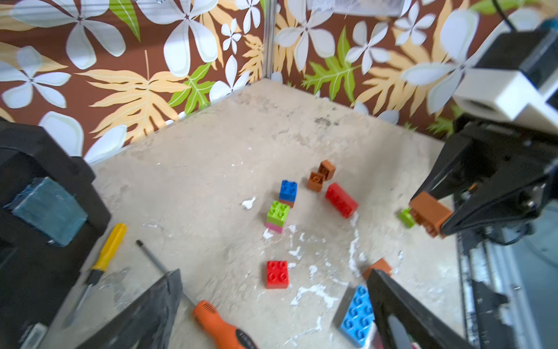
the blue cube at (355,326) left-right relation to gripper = Right.
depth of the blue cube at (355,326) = 25 cm.
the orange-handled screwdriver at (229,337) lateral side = Left.
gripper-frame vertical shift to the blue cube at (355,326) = 19 cm down.
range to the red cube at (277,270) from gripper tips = 21 cm.
